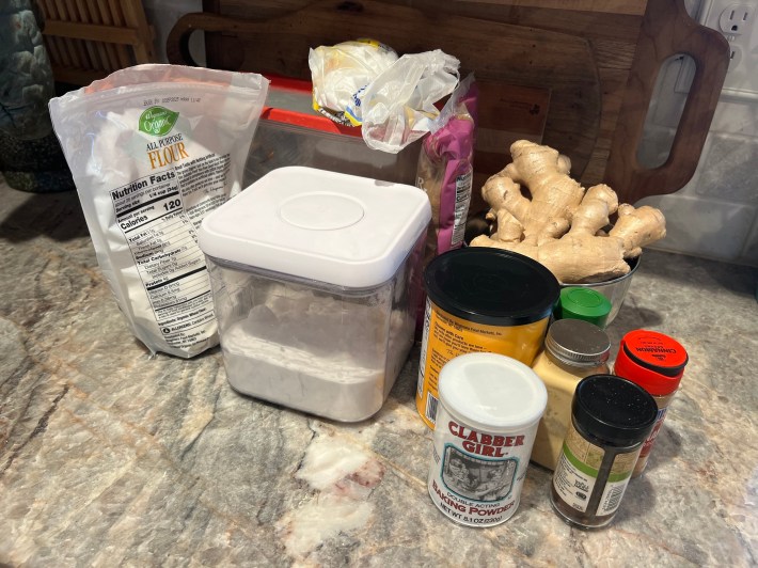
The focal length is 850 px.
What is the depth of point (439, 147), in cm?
66.1
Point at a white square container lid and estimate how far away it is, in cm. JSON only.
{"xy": [318, 226], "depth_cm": 60.4}
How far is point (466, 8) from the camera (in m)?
0.76
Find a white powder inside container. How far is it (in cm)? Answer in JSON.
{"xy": [317, 351], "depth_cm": 63.6}
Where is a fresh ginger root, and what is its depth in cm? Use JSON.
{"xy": [565, 219], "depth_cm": 70.8}
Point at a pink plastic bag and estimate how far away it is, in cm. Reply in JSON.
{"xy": [448, 169], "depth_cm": 66.6}
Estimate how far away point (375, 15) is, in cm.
78.2
